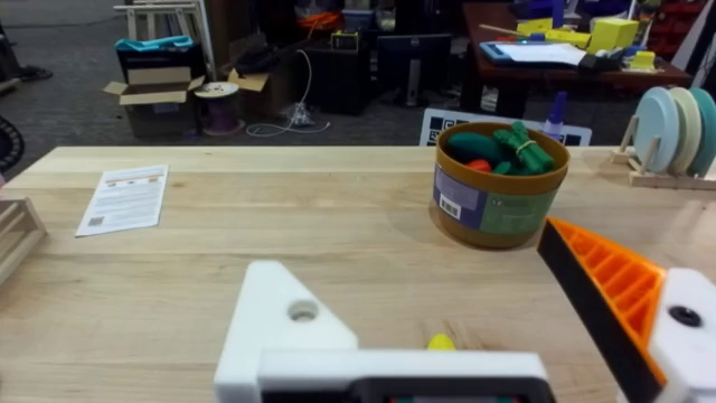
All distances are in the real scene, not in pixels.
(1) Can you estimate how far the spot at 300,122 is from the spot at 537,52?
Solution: 191 centimetres
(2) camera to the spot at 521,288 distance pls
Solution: 40 centimetres
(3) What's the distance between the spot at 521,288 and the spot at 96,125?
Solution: 339 centimetres
